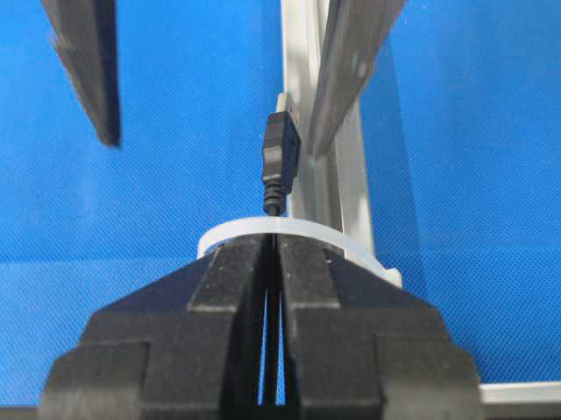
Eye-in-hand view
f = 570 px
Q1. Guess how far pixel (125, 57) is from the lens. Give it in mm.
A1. Approximately 283 mm.

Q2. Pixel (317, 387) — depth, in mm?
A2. Approximately 71 mm.

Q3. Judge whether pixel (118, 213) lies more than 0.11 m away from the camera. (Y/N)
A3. Y.

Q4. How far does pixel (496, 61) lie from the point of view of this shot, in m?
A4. Approximately 0.268 m.

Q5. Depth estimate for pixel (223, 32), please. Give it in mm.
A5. Approximately 287 mm.

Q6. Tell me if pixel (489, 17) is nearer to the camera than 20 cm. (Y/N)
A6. N.

